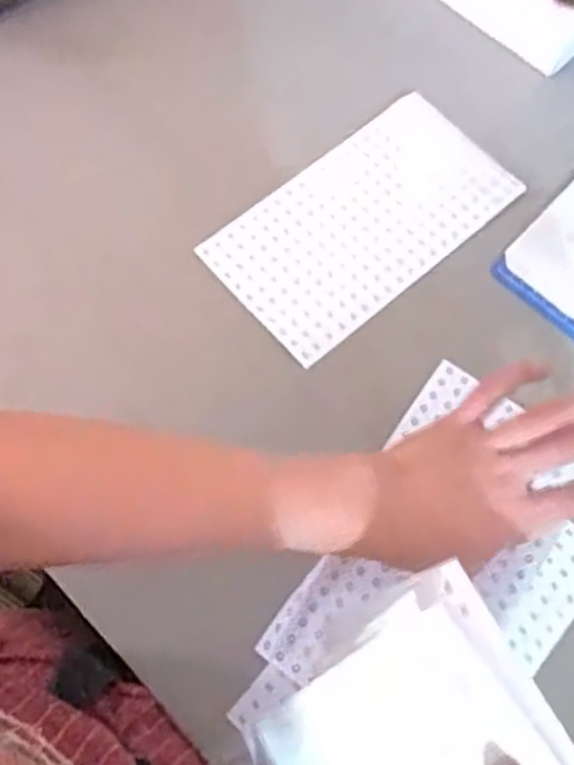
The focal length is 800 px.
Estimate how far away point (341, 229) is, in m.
0.60
